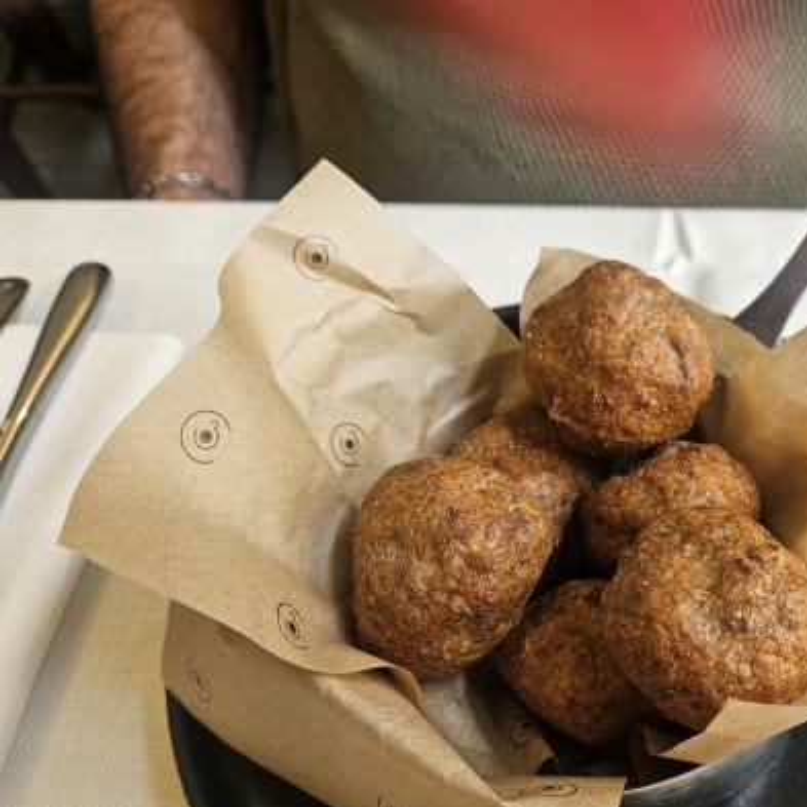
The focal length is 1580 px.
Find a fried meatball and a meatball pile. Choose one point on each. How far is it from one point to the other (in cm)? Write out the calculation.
Fried meatball: at (444, 563), depth ≈ 39.8 cm
Meatball pile: at (617, 524), depth ≈ 43.1 cm
Offset in the image plane ≈ 4.7 cm
Depth offset = 43.1 - 39.8 = 3.3 cm
Distance = sqrt(offset in the image plane^2 + depth offset^2) = sqrt(4.7^2 + 3.3^2) = 5.7 cm
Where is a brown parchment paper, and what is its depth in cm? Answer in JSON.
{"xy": [296, 491], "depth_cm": 43.2}
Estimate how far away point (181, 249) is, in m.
0.591
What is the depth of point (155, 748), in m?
0.453
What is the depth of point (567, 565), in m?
0.459
